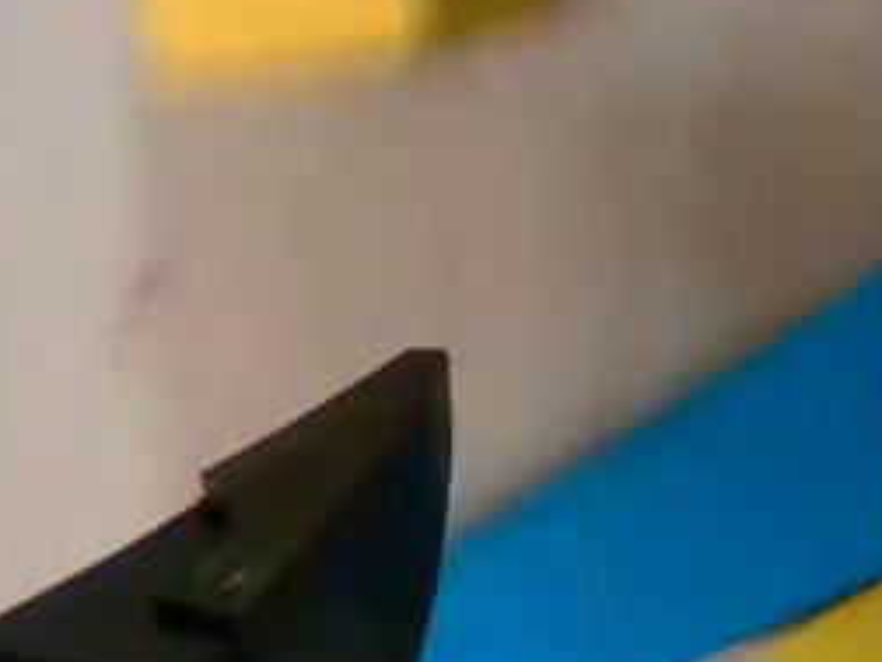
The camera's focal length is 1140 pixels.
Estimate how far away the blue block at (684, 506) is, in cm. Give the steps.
Actual size ≈ 2.5 cm
Edge pixels: (635, 427), (765, 634)
Size in pixels = √((765 − 635)² + (634 − 427)²) = 244 px
Depth = focal length × actual size / size in pixels = 1140 × 2.5 / 244 = 11.7 cm
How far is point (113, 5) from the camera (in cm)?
13.6
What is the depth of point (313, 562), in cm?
6.8
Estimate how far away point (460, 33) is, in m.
0.100
